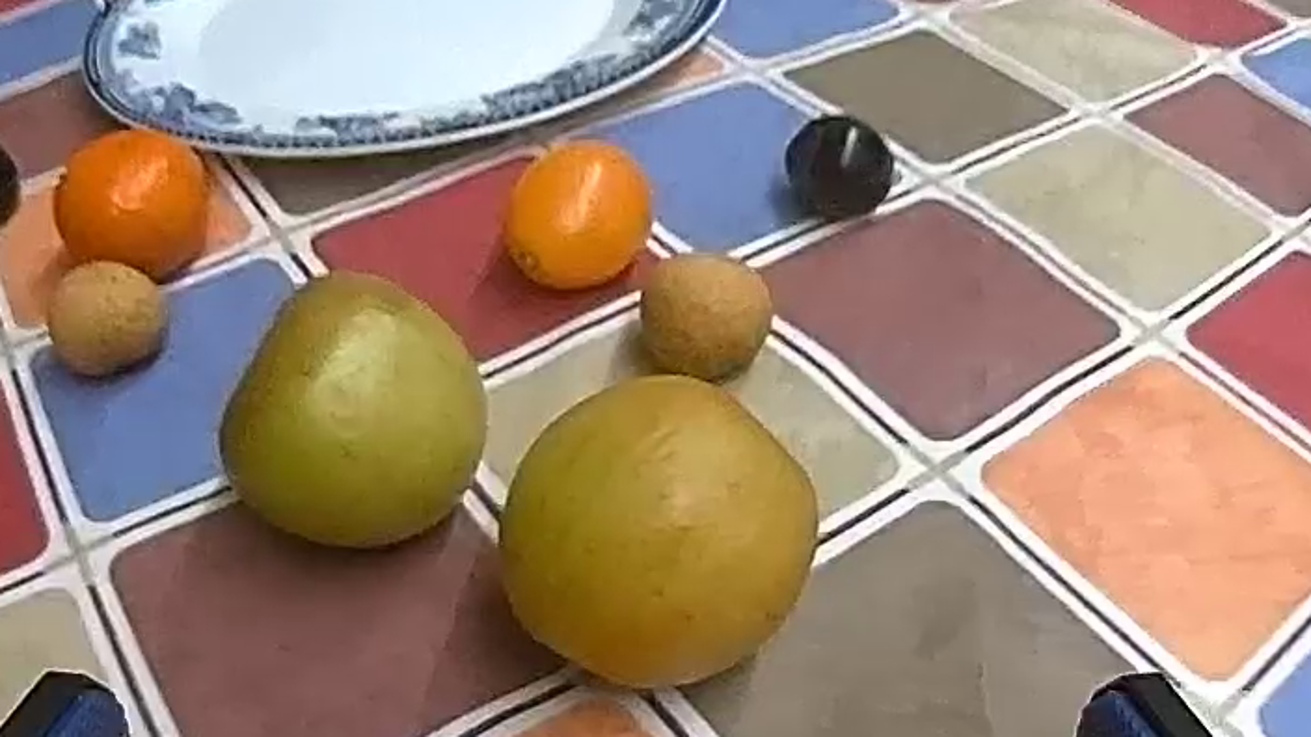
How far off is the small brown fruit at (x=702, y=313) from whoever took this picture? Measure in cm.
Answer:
23.0 centimetres
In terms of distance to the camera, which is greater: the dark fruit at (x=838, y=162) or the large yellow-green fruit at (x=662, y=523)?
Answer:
The dark fruit
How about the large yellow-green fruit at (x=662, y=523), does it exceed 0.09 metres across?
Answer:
No
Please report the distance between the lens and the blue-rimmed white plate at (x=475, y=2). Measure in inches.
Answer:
15.0 inches
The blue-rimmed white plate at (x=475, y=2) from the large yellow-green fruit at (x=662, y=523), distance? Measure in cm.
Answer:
26.4 centimetres
